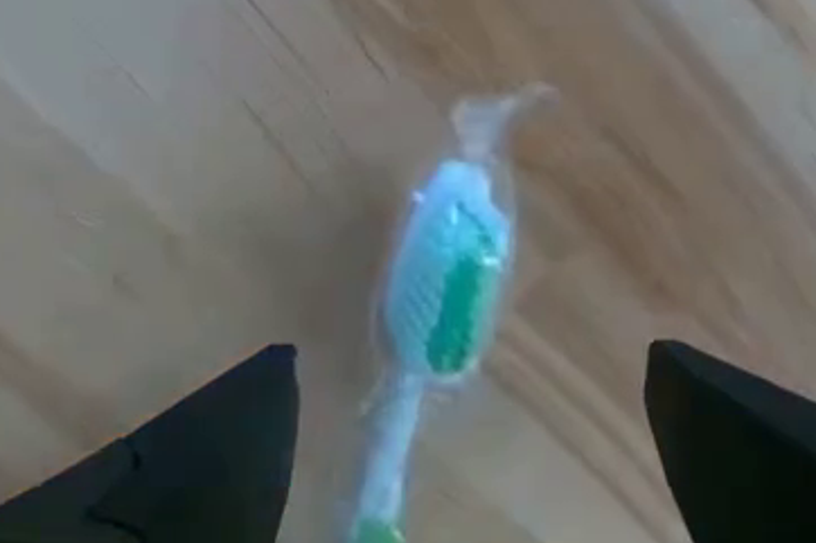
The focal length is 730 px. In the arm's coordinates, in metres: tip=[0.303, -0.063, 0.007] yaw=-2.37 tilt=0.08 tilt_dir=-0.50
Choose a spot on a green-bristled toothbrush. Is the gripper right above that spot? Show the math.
Green-bristled toothbrush: at (449, 273)
Spot straight below the gripper: (484, 354)
Error right in the image ≈ -0.006 m
Error up in the image ≈ 0.014 m
Image right, in the arm's axes = (cos(yaw), sin(yaw)) = (cos(-2.37), sin(-2.37)) = (-0.717, -0.697)
Image up, in the arm's axes = (-sin(yaw), cos(yaw)) = (0.697, -0.717)
Move = error right × image right + error up × image up = -0.006 × (-0.717, -0.697) + 0.014 × (0.697, -0.717) = (0.014, -0.006) m
Goal = tip + move = (0.303, -0.063) + (0.014, -0.006) = (0.317, -0.069) m
Distance to move = √(0.014² + (-0.006)²) = 0.015 m
Lined up (within 0.02 m)? 0.015 < 0.02, so yes
